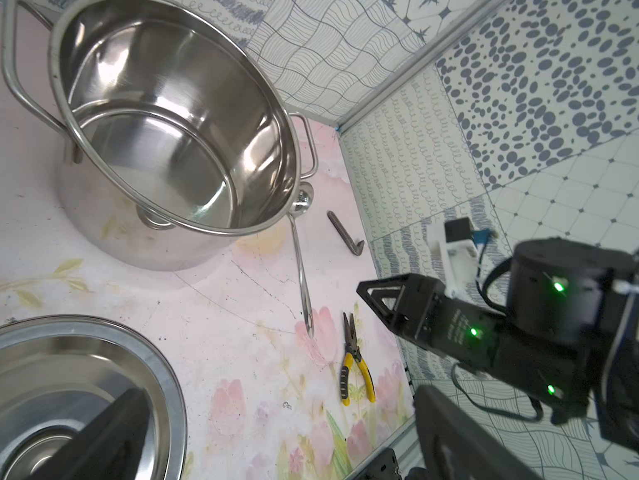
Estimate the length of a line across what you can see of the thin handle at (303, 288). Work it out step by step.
Real size ≈ 22.8 cm
Edge pixels: (292, 215), (311, 338)
Size in the image = √((311 - 292)² + (338 - 215)²) = 124 px
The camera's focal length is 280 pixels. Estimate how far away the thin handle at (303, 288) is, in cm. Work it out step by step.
Depth = focal length × real size / size in the image = 280 × 22.8 / 124 = 51.5 cm
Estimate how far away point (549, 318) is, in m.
0.211
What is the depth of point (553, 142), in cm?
51.6
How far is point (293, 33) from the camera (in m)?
0.549
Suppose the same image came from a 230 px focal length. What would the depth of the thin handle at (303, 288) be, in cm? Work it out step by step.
Depth = focal length × real size / size in the image = 230 × 22.8 / 124 = 42.3 cm
